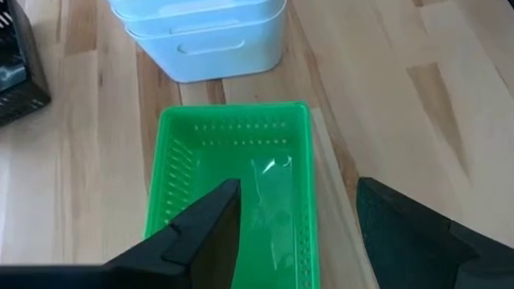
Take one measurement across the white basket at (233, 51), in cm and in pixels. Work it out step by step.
Physical span ≈ 11.7 cm
Opposite edges: (155, 60), (282, 30)
Apparent span = √((282 - 155)² + (60 - 30)²) = 130 px
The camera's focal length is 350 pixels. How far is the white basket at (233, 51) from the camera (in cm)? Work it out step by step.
Distance = focal length · physical span / apparent span = 350 · 11.7 / 130 = 31.5 cm
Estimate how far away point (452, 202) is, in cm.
28.7
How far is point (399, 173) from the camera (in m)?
0.300
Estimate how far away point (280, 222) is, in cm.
28.7
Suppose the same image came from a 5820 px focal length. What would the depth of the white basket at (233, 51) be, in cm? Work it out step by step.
Distance = focal length · physical span / apparent span = 5820 · 11.7 / 130 = 523.8 cm
